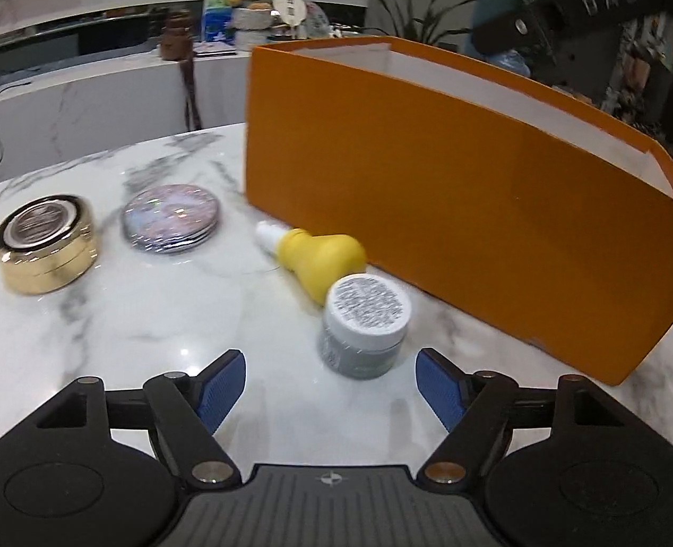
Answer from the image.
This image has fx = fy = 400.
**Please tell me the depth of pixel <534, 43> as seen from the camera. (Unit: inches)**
4.8 inches

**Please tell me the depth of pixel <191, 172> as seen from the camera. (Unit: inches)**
12.2 inches

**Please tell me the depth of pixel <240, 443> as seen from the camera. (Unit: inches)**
5.9 inches

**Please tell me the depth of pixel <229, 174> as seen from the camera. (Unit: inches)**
12.4 inches

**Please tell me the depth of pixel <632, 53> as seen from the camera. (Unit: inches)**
115.9 inches

